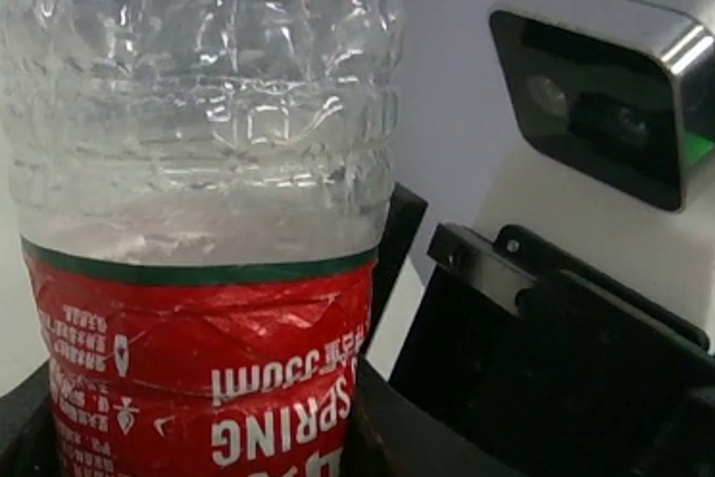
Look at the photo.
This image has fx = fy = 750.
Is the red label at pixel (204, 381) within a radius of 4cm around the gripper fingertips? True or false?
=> false
